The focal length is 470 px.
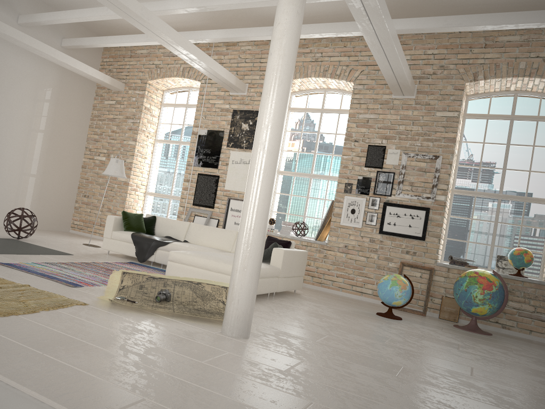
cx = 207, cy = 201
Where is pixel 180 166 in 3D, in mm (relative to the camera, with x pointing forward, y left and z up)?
(10913, 607, 819)

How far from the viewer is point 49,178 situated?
422 inches

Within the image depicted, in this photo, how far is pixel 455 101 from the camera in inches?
299

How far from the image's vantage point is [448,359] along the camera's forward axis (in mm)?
4459

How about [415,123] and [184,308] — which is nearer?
[184,308]

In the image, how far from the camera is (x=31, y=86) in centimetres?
999

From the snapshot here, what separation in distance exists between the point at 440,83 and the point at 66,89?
25.2ft

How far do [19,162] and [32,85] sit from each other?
1652mm

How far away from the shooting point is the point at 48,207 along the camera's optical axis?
10818 mm

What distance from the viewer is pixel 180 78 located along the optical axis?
34.1ft

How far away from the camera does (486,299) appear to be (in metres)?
6.35

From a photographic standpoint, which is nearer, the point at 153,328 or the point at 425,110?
the point at 153,328

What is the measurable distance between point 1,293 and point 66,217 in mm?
7528

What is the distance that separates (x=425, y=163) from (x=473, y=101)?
4.96 feet

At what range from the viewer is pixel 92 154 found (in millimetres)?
11370

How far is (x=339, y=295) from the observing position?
807cm

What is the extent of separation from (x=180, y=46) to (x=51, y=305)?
4946 millimetres

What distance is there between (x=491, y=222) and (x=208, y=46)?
6318 millimetres

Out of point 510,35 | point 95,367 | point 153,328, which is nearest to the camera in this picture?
point 95,367

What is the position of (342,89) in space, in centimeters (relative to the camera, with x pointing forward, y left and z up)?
(917, -262, 217)

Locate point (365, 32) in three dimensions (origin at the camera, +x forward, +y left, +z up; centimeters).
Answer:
(582, -194, 208)

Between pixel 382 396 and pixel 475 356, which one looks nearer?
pixel 382 396

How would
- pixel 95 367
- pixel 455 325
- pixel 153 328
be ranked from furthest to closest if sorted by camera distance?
pixel 455 325 → pixel 153 328 → pixel 95 367
